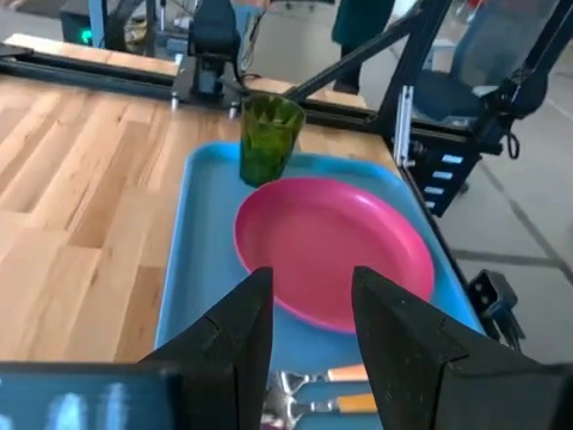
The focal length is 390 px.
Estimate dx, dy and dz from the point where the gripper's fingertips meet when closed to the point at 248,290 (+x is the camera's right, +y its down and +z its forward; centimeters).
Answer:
(-1.7, -0.3, -2.1)

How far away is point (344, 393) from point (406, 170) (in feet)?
1.547

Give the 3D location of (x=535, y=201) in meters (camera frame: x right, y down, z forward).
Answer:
(1.736, -0.096, 2.697)

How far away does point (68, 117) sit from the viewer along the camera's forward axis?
61.4cm

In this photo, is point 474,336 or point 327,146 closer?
point 474,336

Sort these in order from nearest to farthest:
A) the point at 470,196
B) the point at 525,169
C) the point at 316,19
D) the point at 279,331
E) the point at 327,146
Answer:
the point at 279,331 → the point at 327,146 → the point at 470,196 → the point at 525,169 → the point at 316,19

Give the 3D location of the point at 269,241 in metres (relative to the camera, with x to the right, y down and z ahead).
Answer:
(-0.022, 0.034, 0.493)

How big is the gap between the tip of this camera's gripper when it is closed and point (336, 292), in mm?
358

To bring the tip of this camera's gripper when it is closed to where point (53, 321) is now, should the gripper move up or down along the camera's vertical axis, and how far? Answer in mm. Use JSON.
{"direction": "down", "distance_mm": 81}

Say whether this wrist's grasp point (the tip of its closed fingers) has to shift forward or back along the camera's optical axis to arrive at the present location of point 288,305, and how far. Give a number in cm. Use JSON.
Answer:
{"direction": "forward", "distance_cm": 29.1}

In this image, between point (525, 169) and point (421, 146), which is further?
point (525, 169)

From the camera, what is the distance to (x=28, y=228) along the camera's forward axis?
1.426ft

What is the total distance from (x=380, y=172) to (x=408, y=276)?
0.235 meters

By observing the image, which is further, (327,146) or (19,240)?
(327,146)

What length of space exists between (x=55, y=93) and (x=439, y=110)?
191.0 cm

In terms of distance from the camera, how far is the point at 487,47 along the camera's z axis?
2269mm

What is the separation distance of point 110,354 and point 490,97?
850 mm

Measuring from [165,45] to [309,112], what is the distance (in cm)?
207.3

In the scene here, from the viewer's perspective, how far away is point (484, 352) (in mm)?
61

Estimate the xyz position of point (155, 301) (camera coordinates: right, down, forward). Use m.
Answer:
(-0.137, 0.091, 0.403)

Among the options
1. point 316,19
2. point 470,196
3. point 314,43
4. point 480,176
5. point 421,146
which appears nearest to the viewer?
point 421,146

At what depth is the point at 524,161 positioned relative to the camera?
10.276ft

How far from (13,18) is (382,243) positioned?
12.115 ft

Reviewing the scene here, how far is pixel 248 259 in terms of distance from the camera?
44.6cm

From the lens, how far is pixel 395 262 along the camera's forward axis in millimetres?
510

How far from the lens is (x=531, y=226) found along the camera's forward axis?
2457 millimetres

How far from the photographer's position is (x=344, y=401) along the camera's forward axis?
358 millimetres
